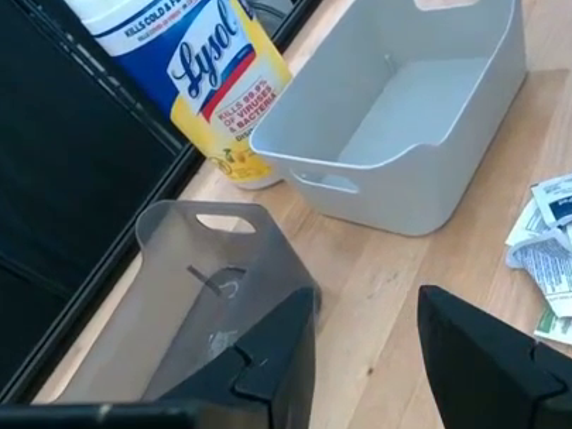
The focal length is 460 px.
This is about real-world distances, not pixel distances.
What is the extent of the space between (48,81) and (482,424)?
215.5 centimetres

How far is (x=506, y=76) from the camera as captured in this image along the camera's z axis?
1.008ft

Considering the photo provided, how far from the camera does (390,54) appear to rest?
0.41m

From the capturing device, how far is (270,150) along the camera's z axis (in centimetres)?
34.0

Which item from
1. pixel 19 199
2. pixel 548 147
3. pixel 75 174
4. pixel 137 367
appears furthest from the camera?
pixel 75 174

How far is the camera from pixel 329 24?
567 mm

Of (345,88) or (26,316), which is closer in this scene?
(345,88)

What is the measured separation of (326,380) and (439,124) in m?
0.21

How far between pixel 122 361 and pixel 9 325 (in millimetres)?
1707

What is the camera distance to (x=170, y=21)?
1.035 feet

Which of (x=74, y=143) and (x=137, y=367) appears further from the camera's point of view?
(x=74, y=143)

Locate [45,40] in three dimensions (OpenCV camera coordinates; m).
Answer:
(-0.956, -0.698, 1.902)

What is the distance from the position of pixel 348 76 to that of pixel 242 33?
9.7 centimetres

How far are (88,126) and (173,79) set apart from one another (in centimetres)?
186.2

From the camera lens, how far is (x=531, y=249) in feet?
0.80

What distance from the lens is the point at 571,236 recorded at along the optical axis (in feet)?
0.78

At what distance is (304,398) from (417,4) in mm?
369

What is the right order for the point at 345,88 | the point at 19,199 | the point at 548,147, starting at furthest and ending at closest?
the point at 19,199 > the point at 345,88 > the point at 548,147

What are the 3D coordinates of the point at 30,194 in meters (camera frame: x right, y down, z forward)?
(-0.981, -0.078, 1.831)

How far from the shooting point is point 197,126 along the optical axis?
1.231 ft

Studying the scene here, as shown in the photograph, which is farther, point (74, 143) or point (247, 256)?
point (74, 143)

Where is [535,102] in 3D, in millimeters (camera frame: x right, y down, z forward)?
(180, -81, 317)

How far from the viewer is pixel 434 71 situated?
394 mm
